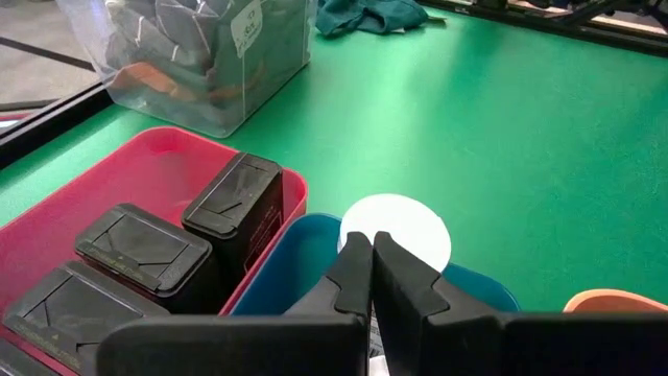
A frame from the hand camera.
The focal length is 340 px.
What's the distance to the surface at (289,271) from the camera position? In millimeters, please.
Estimated at 198 millimeters.
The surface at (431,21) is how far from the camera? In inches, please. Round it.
Maybe 24 inches.
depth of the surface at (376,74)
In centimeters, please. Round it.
About 46 centimeters.
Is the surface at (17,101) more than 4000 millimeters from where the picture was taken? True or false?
false
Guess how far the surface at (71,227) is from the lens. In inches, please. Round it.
It's roughly 8 inches from the lens.
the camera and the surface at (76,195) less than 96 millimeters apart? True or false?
false
